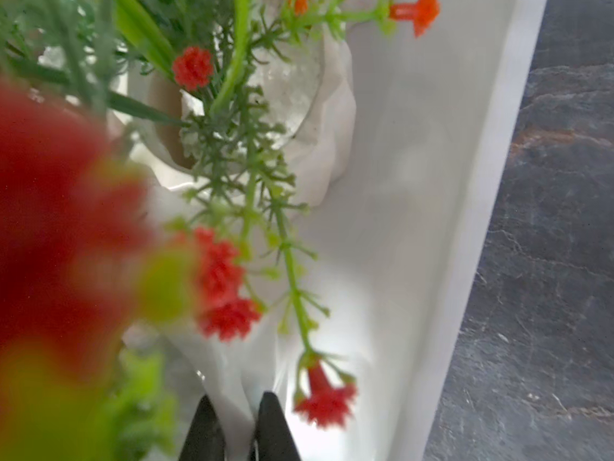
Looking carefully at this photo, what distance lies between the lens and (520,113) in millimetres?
186

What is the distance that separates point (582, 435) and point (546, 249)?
72 millimetres

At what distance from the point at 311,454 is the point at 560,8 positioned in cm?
22.1

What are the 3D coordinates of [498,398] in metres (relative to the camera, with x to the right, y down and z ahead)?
(0.081, 0.068, 0.180)

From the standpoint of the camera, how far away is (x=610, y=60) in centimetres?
18.4

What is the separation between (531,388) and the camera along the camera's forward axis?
17.9 centimetres

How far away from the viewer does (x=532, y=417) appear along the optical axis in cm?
17.8

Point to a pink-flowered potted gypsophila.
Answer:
(221, 275)

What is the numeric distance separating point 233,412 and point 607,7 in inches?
8.74

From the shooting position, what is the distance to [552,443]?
17.7cm

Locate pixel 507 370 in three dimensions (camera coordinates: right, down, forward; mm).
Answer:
(85, 57, 181)

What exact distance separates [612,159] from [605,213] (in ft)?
0.072

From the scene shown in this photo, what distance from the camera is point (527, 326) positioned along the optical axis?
0.181 meters

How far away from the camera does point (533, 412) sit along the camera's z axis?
0.178m

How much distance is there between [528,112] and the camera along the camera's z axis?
0.186m
